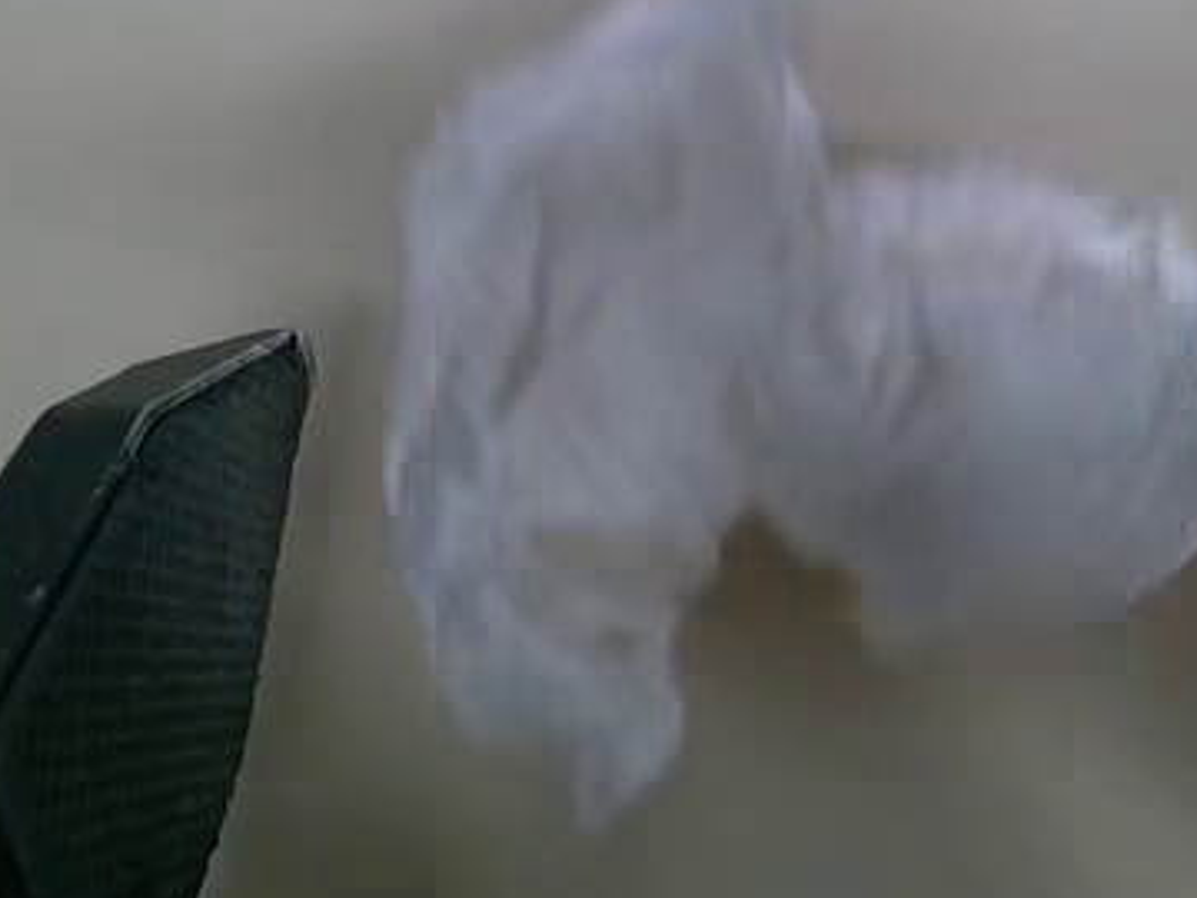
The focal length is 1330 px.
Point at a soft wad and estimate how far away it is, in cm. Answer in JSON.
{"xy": [786, 404], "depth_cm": 9.2}
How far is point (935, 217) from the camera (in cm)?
9.7
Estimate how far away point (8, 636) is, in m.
0.060
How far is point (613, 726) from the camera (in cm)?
9.2
